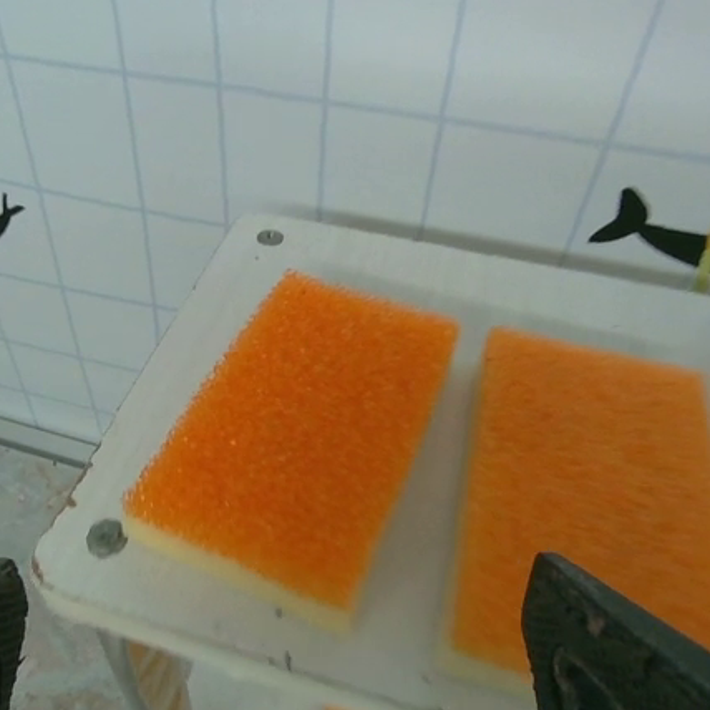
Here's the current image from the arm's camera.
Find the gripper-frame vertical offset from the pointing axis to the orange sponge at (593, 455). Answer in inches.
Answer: For the arm to point straight at the orange sponge at (593, 455), its up/down shift in the gripper's own frame is 1.4 inches down.
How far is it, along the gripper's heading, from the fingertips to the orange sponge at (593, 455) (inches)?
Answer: 3.4 inches forward.
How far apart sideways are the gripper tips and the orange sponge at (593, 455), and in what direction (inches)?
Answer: Roughly 3.6 inches to the right for the orange sponge at (593, 455).
